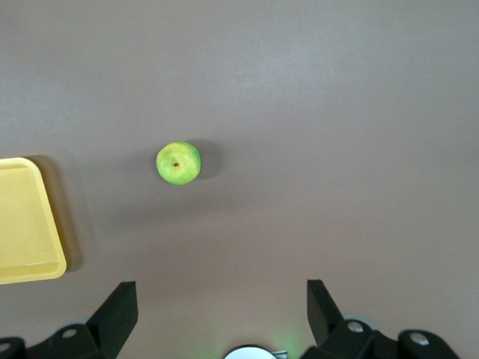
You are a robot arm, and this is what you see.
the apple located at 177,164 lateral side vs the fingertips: left
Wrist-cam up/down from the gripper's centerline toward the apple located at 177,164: up
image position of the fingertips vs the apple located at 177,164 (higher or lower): lower
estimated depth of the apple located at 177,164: 514 mm
